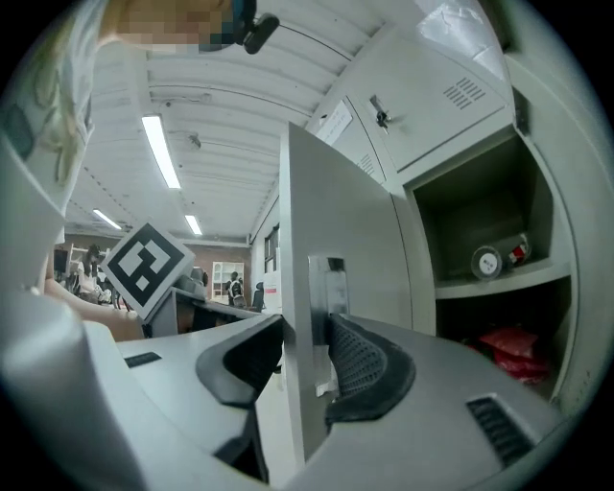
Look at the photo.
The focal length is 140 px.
Of pixel (x=205, y=161) and pixel (x=308, y=219), the one in front from the camera's view is pixel (x=308, y=219).
The camera sees pixel (x=426, y=187) at a depth of 24 cm.
The camera sees pixel (x=205, y=196) at a depth of 256 cm.
Seen from the camera, pixel (x=273, y=204) lies at a depth of 281 cm.
The distance between the lens and pixel (x=229, y=229) is 436 cm.
A string stretched from pixel (x=426, y=187) to pixel (x=308, y=219) would measure 29 cm.
Measured from the camera, pixel (x=209, y=261) is 415 cm away.
